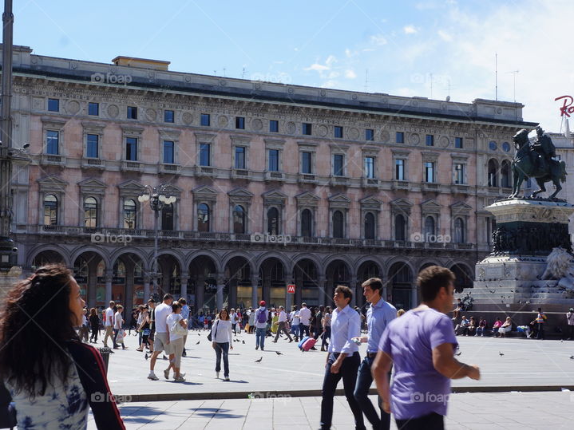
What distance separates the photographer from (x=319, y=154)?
64864 mm

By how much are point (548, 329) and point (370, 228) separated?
110 ft

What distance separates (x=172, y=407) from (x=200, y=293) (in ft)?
155

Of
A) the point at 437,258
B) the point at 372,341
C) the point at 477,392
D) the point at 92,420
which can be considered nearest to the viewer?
the point at 372,341

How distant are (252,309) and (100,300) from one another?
10.7 metres

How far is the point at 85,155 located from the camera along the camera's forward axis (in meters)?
57.5

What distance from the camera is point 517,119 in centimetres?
7163

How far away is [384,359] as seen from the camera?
6248 mm

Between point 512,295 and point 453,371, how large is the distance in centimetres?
2831

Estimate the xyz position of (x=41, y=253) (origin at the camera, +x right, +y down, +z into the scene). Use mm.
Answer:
(-15023, 2350, 56712)

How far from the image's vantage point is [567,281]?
3256 centimetres

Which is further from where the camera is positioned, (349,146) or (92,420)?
(349,146)

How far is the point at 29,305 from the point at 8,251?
1431 cm

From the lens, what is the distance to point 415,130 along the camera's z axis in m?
68.1

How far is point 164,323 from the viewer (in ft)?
61.6

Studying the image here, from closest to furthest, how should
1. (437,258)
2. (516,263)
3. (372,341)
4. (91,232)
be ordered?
(372,341) < (516,263) < (91,232) < (437,258)

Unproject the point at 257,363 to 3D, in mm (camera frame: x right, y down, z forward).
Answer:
(-731, 3674, 23067)

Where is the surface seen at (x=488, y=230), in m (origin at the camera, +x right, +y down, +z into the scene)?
(15.00, 1.19, 69.86)

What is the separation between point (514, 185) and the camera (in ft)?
110

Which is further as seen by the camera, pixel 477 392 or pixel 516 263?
pixel 516 263

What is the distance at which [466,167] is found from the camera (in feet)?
228

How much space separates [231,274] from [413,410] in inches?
2224

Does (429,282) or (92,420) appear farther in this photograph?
(92,420)
